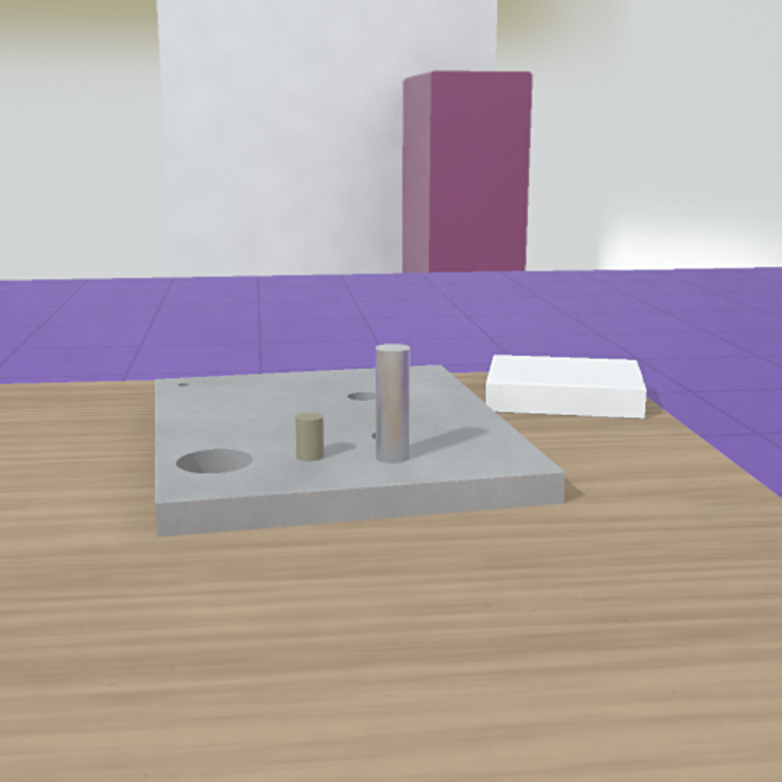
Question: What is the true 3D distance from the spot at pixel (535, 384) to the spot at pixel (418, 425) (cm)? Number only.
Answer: 6

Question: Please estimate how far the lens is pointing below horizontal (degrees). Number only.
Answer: 15

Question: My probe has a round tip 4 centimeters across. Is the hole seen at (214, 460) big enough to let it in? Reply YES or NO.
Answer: NO.

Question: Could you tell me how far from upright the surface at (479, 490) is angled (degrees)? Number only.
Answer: 0

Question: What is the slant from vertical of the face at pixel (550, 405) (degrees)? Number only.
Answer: 0

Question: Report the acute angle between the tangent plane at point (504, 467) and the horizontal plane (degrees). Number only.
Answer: 0

